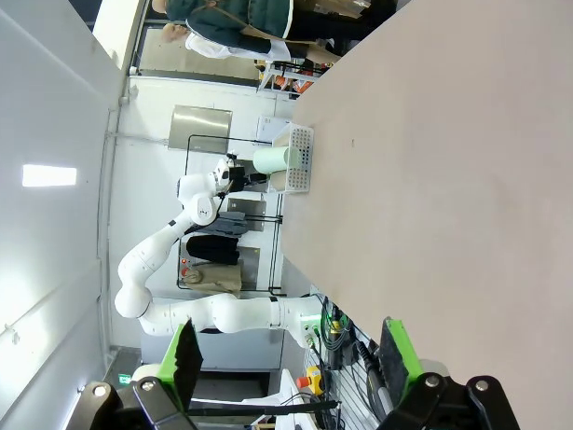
Prompt: Estimate how far from the lens the surface at (x=496, y=48) is. Give it in cm. No need to be exact. Format: JSON
Response: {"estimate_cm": 31}

Prompt: Work out how far the surface at (x=23, y=72) is from the camera's viewpoint. Give it in cm. No need to be exact. Format: JSON
Response: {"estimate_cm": 156}

Prompt: Estimate depth: the surface at (x=273, y=220). Give it in cm. No need to be exact. Format: JSON
Response: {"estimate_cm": 443}

